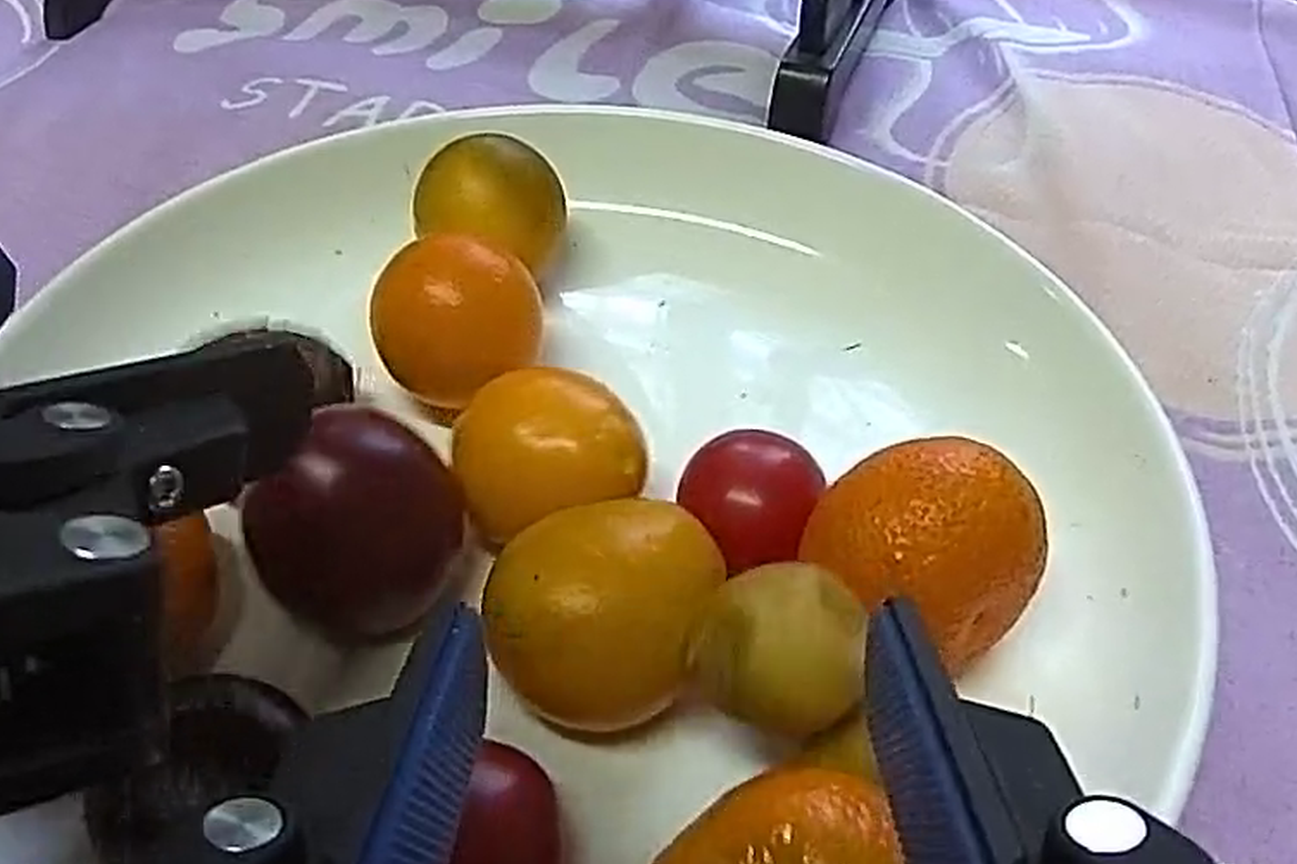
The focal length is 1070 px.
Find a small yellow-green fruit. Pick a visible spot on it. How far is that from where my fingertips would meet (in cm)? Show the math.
Where the fingertips would meet: pixel (687, 648), depth ≈ 12.9 cm
Small yellow-green fruit: pixel (778, 645), depth ≈ 14.6 cm
Forward = object depth - fingertip depth = 14.6 - 12.9 = 1.7 cm
Right of the fingertips ≈ 1.3 cm
Down from the fingertips ≈ 0.4 cm
Total distance = sqrt(forward^2 + right^2 + down^2) = sqrt(1.7^2 + 1.3^2 + 0.4^2) = 2.2 cm
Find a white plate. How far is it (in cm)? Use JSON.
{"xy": [1033, 337], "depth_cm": 22.8}
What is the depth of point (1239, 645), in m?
0.19
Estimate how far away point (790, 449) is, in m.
0.20
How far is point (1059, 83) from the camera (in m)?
0.34
